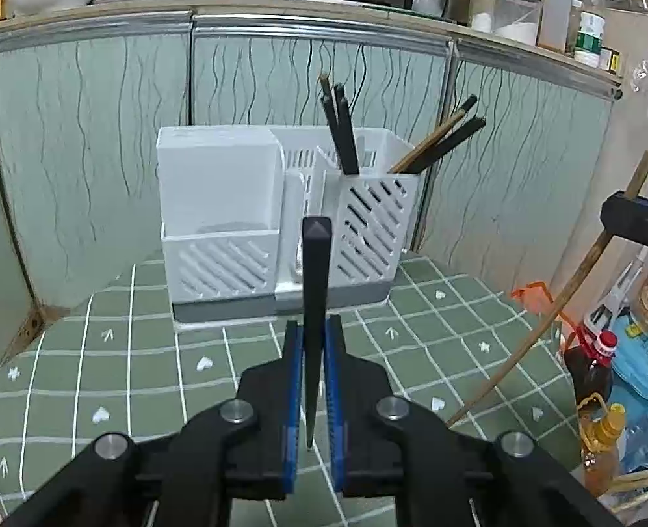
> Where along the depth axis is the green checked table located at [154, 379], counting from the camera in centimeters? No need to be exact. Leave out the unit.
33
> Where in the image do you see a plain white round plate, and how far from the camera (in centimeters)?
plain white round plate not visible
